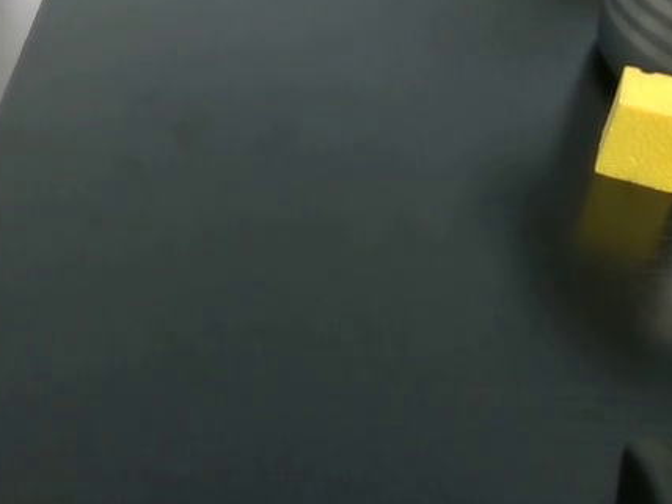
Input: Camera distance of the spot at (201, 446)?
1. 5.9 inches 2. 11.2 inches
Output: 2
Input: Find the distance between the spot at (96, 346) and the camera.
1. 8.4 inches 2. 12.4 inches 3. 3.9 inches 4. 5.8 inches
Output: 2
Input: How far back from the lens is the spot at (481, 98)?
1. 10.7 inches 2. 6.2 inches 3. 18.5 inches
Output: 3
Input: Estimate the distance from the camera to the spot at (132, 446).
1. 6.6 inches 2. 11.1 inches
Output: 2
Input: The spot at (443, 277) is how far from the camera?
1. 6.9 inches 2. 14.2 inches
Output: 2
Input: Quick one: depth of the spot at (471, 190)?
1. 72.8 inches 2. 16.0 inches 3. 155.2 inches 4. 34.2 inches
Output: 2
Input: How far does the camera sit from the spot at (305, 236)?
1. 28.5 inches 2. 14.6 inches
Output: 2
